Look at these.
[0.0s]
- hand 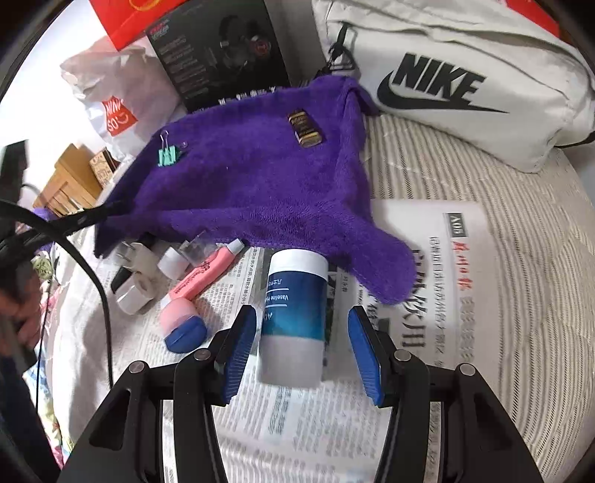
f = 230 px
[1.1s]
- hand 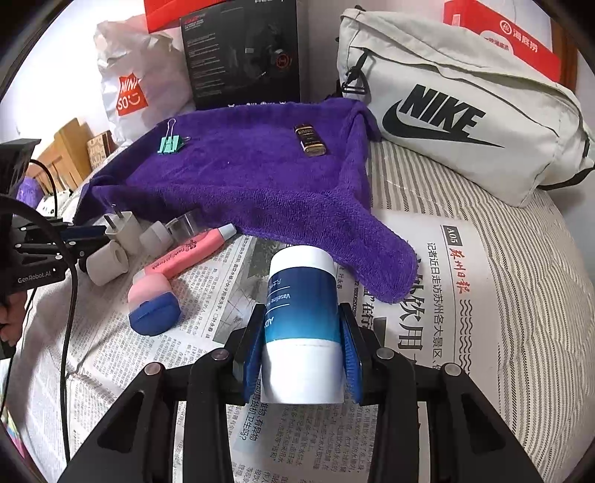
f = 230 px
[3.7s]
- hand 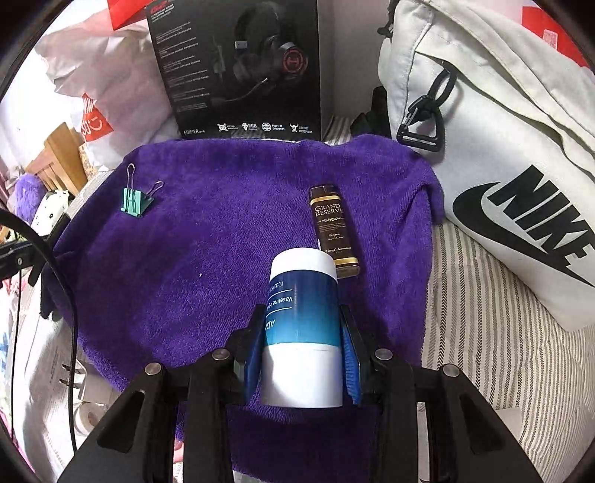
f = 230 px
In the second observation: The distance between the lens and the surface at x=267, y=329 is 9.7 cm.
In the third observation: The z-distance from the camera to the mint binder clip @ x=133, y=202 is 18.4 cm.
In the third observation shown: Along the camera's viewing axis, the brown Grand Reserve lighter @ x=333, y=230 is 15.0 cm out.
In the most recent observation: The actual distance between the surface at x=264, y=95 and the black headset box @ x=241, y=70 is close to 4.1 cm.
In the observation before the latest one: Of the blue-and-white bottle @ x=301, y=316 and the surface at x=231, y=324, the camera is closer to the blue-and-white bottle @ x=301, y=316.
